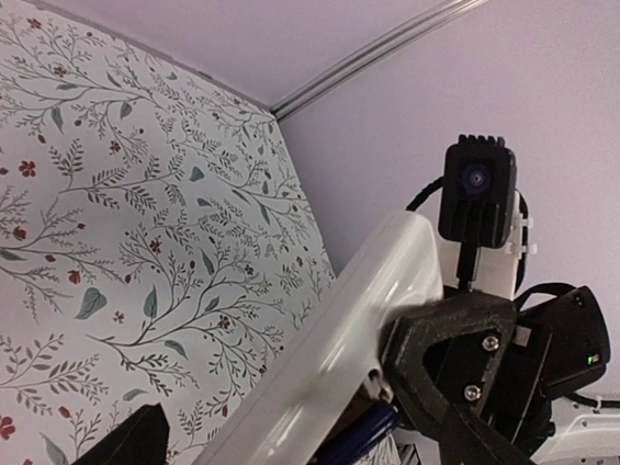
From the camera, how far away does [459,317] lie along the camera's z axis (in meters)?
0.115

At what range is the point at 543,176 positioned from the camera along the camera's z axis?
1.803ft

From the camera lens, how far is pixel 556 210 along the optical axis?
1.764 feet

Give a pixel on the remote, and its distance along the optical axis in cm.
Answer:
(317, 364), 8.6 cm

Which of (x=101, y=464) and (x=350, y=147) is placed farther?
(x=350, y=147)

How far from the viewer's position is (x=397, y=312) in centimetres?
10.3

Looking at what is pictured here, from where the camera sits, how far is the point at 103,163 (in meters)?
0.321

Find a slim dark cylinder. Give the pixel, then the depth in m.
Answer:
(378, 424), 0.096 m

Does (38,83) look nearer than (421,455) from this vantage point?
Yes

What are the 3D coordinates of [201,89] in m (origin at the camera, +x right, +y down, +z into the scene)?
(-0.166, -0.221, 0.531)

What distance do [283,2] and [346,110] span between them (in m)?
0.273

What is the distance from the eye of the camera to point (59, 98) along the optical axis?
0.975 feet

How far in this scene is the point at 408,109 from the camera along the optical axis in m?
0.670

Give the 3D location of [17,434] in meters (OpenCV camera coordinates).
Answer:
(-0.185, 0.128, 0.162)

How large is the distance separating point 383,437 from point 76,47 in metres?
0.463

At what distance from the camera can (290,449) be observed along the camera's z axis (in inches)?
3.05

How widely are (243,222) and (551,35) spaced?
649 mm

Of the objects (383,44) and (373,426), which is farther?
(383,44)

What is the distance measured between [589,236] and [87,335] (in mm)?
696
